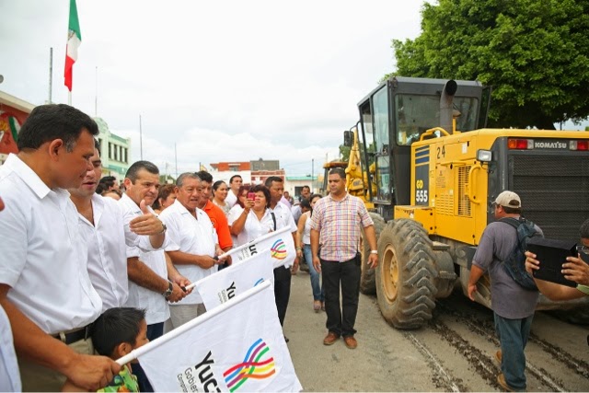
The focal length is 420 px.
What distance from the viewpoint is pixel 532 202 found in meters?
4.18

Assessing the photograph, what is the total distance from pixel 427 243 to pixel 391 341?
46.2 inches

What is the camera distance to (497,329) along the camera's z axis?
347cm

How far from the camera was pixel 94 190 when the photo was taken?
7.69 feet

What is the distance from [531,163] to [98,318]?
4071mm

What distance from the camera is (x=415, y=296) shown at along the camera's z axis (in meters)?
4.60

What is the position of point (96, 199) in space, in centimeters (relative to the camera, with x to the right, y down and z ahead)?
(-111, 2, 234)

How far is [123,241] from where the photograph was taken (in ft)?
7.69

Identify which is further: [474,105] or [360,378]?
[474,105]

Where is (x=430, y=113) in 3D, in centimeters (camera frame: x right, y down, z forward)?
(204, -125, 625)

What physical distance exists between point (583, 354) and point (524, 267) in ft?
5.73

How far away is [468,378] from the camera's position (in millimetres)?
3672

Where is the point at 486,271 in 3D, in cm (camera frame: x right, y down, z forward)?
(189, 74, 409)

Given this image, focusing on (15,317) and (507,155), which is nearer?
(15,317)

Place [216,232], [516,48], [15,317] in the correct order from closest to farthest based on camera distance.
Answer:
[15,317], [216,232], [516,48]

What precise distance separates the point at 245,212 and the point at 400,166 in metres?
2.75

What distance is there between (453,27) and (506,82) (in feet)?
7.66

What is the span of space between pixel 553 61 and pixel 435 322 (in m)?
8.97

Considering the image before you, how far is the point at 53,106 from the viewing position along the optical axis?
167cm

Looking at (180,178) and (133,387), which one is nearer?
(133,387)

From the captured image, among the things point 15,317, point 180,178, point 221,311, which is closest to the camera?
point 15,317

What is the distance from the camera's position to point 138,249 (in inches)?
108

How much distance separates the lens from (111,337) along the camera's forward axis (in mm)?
1871
